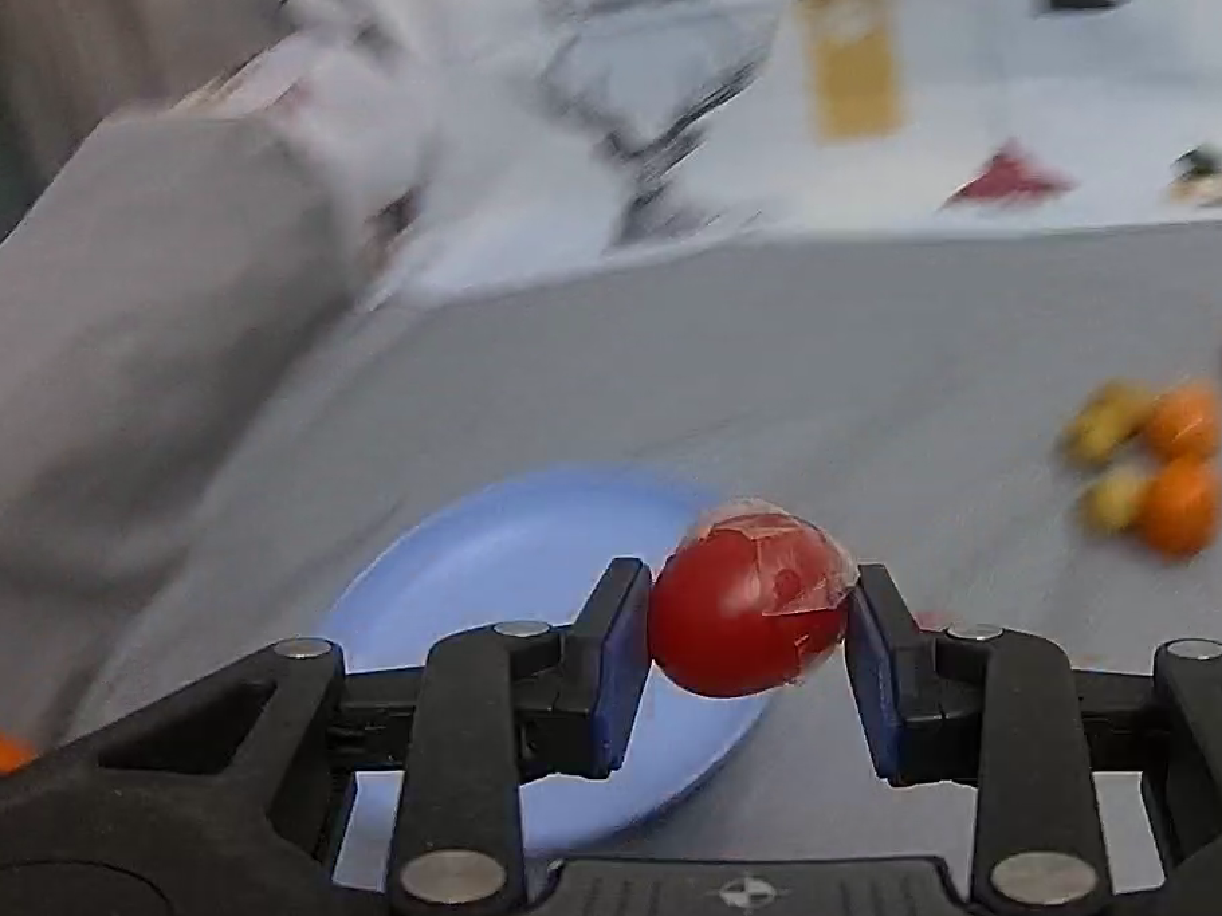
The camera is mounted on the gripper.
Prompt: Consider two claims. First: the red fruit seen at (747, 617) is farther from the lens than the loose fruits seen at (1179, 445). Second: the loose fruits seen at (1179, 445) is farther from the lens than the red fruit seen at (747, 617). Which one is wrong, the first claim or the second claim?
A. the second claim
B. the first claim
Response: B

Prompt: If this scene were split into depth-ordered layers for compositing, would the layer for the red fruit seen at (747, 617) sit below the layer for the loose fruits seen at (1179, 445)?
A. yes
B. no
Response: B

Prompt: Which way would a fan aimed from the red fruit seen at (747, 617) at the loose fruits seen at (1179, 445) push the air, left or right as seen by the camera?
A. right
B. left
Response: A

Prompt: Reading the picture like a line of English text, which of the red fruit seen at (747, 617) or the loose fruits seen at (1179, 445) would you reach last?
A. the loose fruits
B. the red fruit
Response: A

